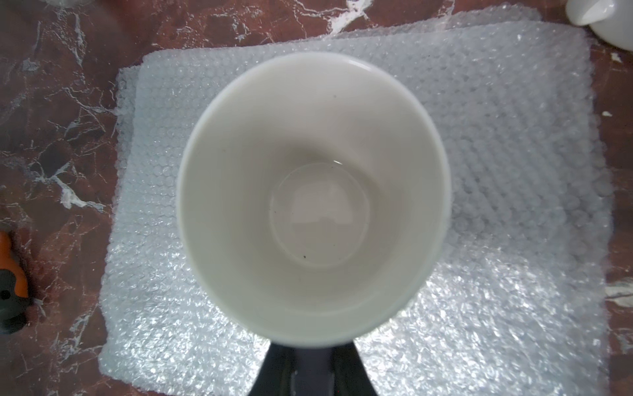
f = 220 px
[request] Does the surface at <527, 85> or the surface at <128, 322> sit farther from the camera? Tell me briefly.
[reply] The surface at <128, 322>, by depth.
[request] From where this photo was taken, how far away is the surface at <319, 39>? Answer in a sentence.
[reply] Its depth is about 21.1 centimeters.
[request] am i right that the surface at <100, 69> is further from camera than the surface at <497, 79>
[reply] Yes
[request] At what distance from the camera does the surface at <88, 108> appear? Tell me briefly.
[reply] Roughly 26.3 centimeters from the viewpoint.
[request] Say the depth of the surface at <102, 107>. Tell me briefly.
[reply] Somewhere near 25.9 centimeters.
